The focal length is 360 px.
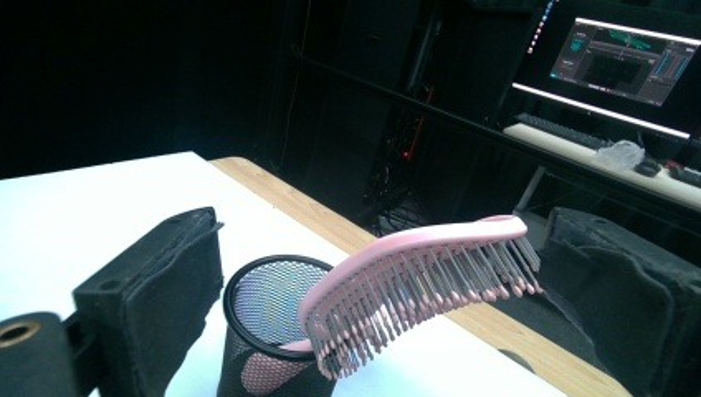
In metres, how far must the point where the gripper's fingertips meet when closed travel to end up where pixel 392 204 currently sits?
1.97

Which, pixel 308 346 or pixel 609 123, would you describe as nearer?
pixel 308 346

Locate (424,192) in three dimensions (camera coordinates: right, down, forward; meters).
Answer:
(0.433, -0.040, 2.072)

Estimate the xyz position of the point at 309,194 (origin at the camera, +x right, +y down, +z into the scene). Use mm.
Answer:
(-199, -27, 1834)

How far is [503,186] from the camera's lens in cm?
165.9

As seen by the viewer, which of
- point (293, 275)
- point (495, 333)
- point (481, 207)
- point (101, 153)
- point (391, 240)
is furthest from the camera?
point (481, 207)

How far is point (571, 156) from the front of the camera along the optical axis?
3.372 ft

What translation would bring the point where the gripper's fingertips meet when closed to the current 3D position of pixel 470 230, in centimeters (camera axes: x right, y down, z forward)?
(3.2, 0.2, 0.9)

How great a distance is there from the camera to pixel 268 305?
10.06 inches

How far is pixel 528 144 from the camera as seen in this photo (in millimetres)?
967

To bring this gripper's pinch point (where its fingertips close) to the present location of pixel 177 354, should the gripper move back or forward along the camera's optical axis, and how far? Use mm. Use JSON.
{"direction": "back", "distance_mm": 40}

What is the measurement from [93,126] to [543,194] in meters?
1.71

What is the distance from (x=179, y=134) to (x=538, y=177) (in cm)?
140.4

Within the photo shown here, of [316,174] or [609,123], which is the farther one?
[316,174]

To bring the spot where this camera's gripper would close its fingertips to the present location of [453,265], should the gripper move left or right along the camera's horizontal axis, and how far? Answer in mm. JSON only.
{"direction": "right", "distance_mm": 27}

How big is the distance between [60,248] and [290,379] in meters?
0.28

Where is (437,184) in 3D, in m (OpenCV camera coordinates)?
(0.480, -0.083, 1.950)

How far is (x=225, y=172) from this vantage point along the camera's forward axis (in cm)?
59.8

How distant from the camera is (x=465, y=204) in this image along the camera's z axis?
1753 mm

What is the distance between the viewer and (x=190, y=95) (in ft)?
4.12

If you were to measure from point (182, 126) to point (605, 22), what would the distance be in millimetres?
1542

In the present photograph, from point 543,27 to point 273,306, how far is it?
1522 millimetres

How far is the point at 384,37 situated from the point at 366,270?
1.50 m

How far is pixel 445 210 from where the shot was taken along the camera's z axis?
6.038ft

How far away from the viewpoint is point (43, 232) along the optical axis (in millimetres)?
349

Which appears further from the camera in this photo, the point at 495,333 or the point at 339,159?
the point at 339,159

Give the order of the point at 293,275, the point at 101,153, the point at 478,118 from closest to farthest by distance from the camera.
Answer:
the point at 293,275 → the point at 101,153 → the point at 478,118
